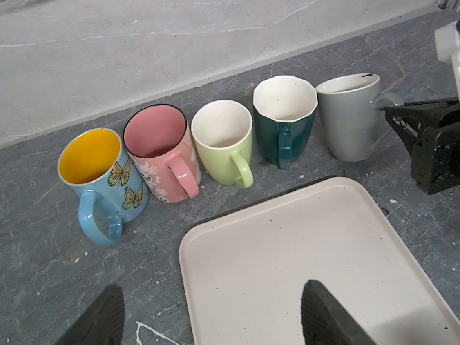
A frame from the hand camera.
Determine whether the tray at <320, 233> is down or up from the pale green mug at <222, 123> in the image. down
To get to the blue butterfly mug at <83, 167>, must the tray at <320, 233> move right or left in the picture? left
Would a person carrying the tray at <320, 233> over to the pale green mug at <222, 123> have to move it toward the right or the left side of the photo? left
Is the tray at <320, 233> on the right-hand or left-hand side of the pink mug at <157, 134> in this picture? right
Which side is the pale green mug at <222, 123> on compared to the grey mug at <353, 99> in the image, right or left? left
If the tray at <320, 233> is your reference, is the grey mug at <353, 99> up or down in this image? up
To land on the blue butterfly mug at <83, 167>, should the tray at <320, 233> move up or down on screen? up
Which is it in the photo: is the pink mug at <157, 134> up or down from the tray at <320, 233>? up
